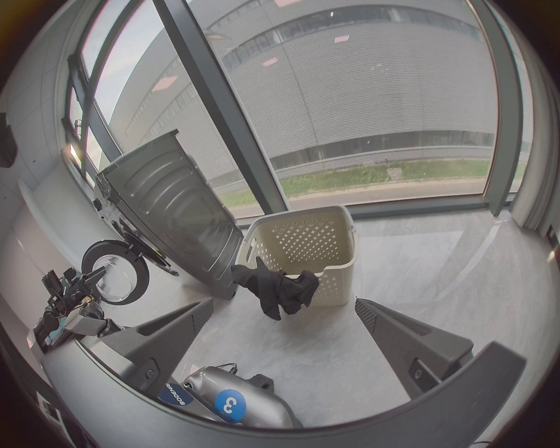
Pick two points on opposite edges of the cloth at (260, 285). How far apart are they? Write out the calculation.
Actual size ≈ 24.5 cm
Edges: (232, 278), (311, 300)
Apparent size = √((311 − 232)² + (300 − 278)²) = 82 px
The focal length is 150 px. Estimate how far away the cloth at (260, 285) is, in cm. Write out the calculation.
Depth = focal length × actual size / apparent size = 150 × 24.5 / 82 = 44.8 cm
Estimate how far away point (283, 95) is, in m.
0.576
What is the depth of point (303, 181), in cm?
89.2
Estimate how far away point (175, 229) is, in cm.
53.8
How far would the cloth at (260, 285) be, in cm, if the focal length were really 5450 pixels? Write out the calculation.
Depth = focal length × actual size / apparent size = 5450 × 24.5 / 82 = 1628.4 cm
